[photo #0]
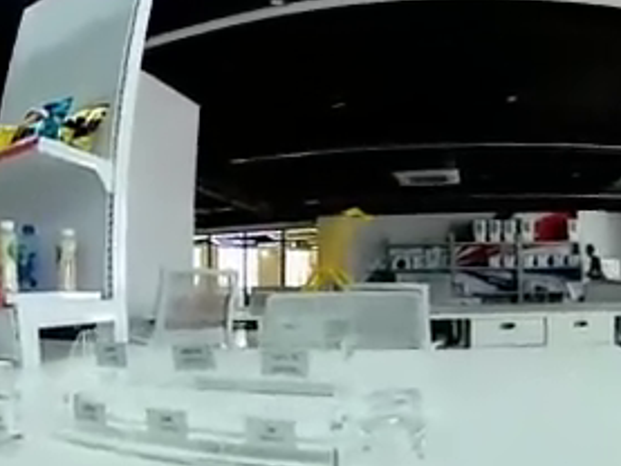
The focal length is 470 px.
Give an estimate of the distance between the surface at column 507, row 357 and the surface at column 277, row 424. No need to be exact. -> 0.7 metres
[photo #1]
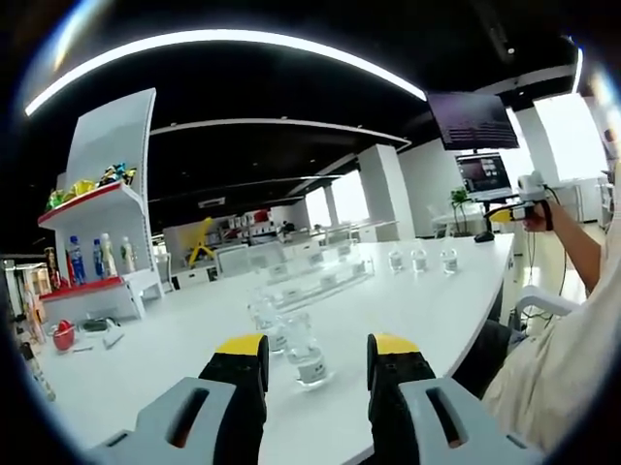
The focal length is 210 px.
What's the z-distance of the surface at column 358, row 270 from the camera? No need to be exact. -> 0.6 metres
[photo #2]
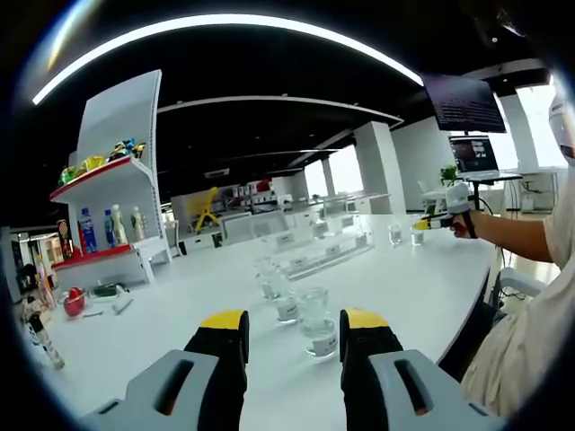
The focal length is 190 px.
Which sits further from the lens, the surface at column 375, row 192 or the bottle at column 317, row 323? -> The surface at column 375, row 192
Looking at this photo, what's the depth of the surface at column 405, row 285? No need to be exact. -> 0.3 metres
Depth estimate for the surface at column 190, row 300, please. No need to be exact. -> 0.4 metres
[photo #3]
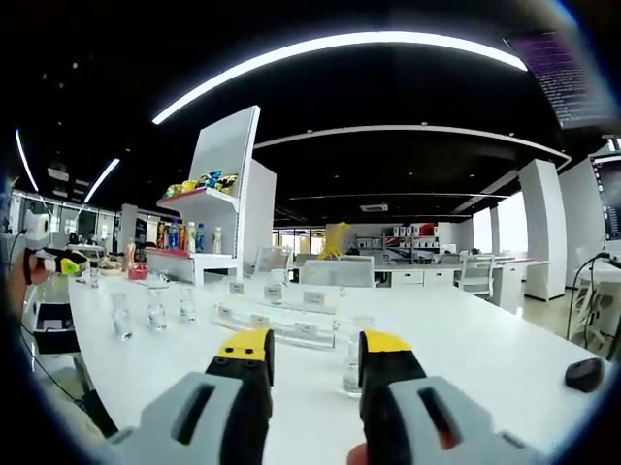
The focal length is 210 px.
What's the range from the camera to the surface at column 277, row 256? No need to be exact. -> 2.3 metres
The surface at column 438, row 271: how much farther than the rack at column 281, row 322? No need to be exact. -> 1.7 metres
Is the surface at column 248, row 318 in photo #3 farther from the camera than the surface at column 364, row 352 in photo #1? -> Yes
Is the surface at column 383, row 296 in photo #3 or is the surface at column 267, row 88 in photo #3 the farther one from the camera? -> The surface at column 267, row 88 in photo #3
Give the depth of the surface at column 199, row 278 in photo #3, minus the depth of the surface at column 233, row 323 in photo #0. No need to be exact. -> -1.6 metres
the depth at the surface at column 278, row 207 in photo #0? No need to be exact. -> 6.1 metres
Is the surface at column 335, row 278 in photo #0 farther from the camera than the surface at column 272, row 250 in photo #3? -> Yes
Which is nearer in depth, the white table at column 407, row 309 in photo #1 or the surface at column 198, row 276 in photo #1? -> The white table at column 407, row 309 in photo #1
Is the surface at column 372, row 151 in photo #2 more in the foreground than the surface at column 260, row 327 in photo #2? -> No
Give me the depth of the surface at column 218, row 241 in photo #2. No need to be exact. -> 2.4 metres
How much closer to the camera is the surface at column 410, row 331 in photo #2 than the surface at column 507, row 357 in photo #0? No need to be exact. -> 0.8 metres
